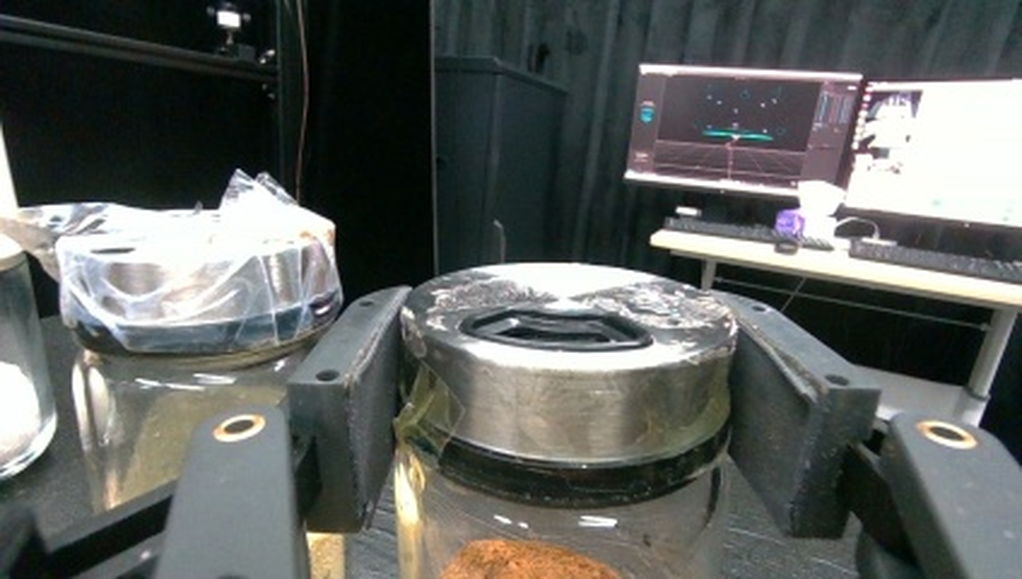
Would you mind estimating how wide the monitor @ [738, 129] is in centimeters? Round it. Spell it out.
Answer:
Thirty-four centimetres
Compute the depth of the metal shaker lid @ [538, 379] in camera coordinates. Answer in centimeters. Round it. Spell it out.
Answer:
Six centimetres
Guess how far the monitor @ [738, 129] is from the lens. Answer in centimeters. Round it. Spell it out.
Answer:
One hundred fifty-one centimetres
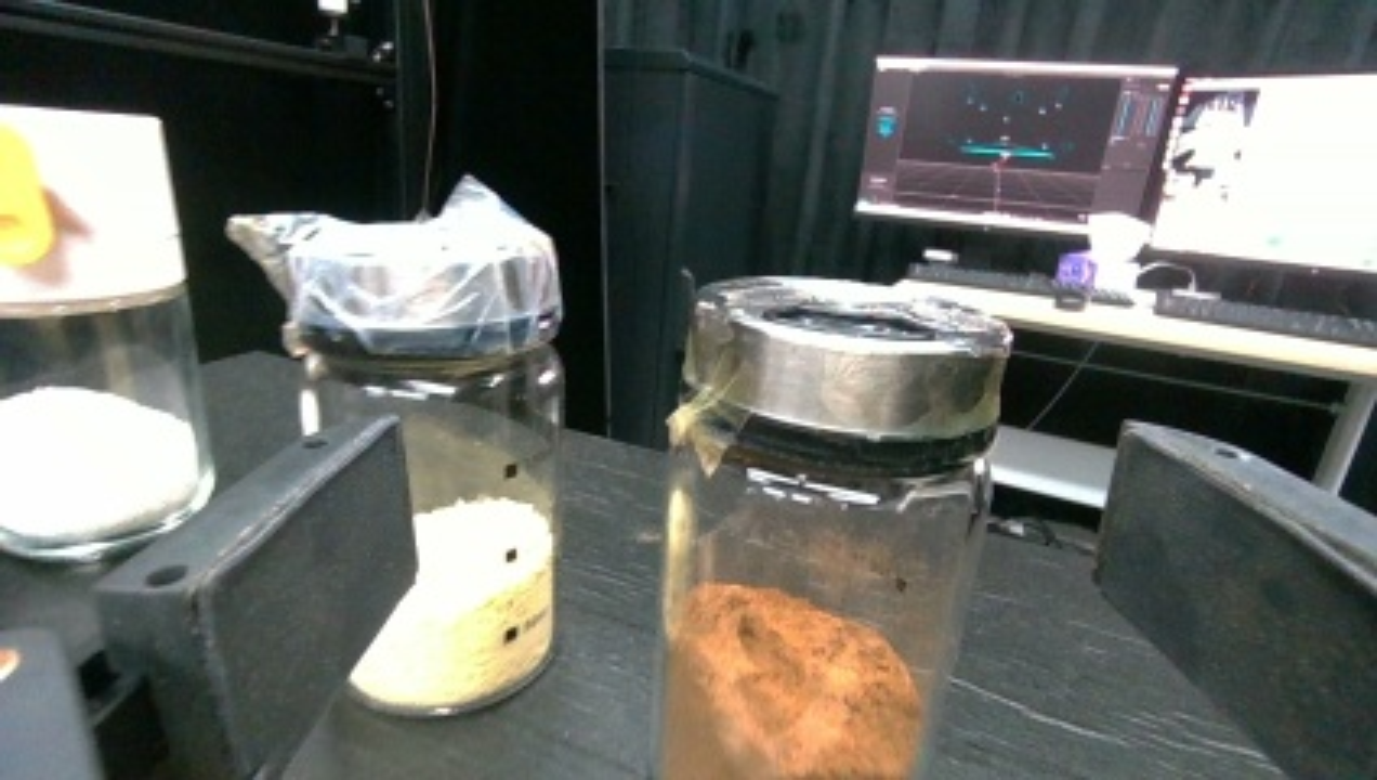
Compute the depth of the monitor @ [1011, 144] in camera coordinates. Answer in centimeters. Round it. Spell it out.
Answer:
One hundred fifty-two centimetres
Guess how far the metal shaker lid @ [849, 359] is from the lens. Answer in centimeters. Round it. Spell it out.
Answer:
Ten centimetres
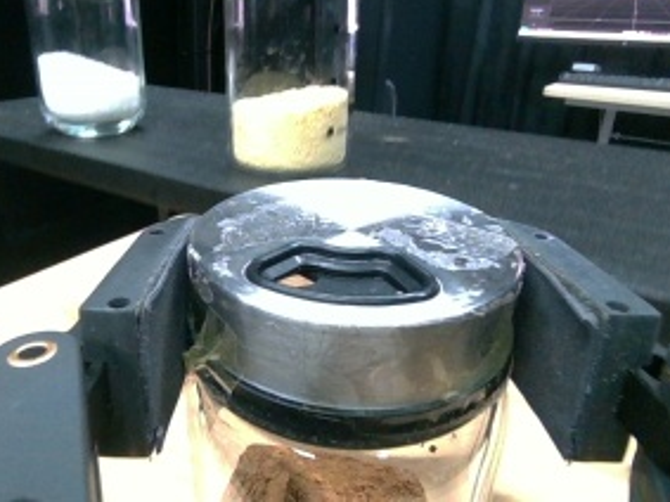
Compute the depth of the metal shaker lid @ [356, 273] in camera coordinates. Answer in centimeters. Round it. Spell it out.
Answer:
Eight centimetres
